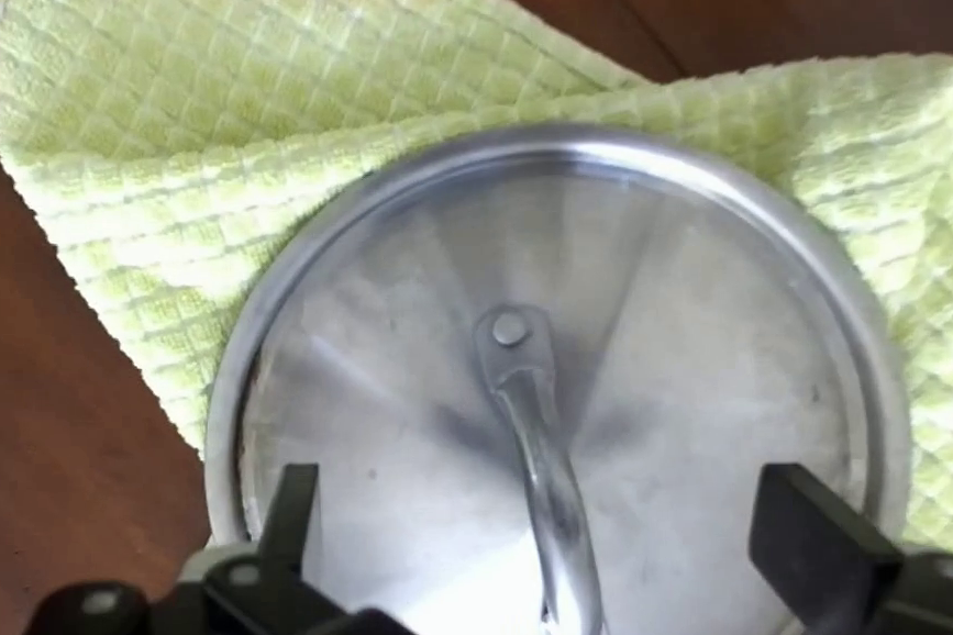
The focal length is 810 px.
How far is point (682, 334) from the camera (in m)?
0.215
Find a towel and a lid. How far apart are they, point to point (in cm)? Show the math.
Towel: pixel (200, 113), depth ≈ 22.6 cm
Lid: pixel (556, 331), depth ≈ 21.6 cm
Gap in the image plane ≈ 11.6 cm
Depth gap = 22.6 - 21.6 = 1.0 cm
Distance = sqrt(gap in the image plane^2 + depth gap^2) = sqrt(11.6^2 + 1.0^2) = 11.6 cm
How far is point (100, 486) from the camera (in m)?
0.256
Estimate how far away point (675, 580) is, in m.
0.228
